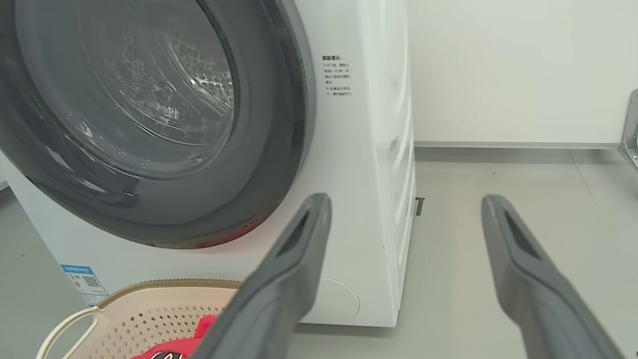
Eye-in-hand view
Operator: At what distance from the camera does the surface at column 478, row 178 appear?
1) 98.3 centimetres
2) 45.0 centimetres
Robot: 1
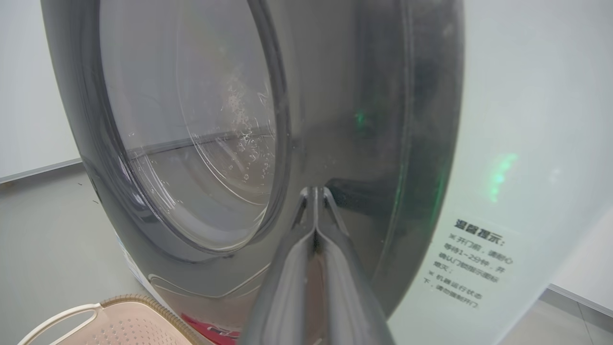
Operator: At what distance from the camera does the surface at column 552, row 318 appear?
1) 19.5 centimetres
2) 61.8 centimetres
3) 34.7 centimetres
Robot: 2
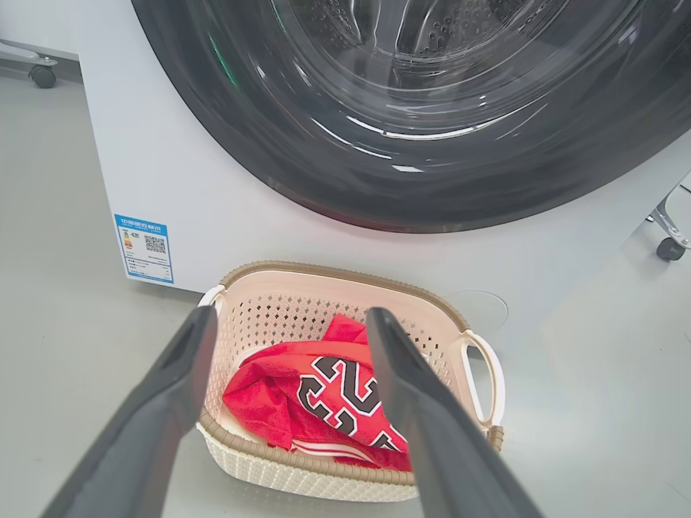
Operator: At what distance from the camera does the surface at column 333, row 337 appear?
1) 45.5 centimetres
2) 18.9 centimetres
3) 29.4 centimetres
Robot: 1
